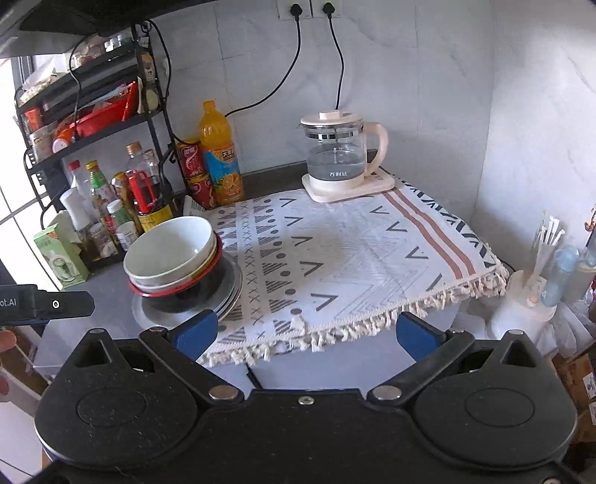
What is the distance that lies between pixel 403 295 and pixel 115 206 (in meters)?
0.646

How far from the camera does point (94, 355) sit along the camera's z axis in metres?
0.065

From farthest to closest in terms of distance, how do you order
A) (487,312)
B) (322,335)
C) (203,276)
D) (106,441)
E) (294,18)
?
(487,312) → (294,18) → (322,335) → (203,276) → (106,441)

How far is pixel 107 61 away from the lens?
39.1cm

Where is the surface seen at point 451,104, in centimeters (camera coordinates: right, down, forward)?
(52.5, -51.1, 79.7)

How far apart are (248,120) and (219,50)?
0.712 feet

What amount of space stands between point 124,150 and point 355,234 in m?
0.658

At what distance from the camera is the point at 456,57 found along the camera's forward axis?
2.266ft

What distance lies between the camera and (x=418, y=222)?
1.861 ft

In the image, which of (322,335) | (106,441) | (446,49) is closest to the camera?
(106,441)

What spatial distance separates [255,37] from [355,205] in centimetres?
51.6

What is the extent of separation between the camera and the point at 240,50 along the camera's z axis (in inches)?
22.43

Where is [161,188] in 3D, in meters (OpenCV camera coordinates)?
(-0.323, -0.131, 0.554)

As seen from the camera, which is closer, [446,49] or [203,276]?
[203,276]

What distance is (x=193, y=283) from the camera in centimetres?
35.3

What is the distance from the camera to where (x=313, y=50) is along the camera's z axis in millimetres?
614

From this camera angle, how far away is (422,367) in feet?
0.217

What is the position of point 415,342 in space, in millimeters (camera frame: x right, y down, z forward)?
(48, 41, 109)

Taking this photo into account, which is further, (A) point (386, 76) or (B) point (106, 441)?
(A) point (386, 76)

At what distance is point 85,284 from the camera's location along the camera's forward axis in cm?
54.1

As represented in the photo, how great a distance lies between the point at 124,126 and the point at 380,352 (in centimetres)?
72.1

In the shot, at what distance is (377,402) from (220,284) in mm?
397
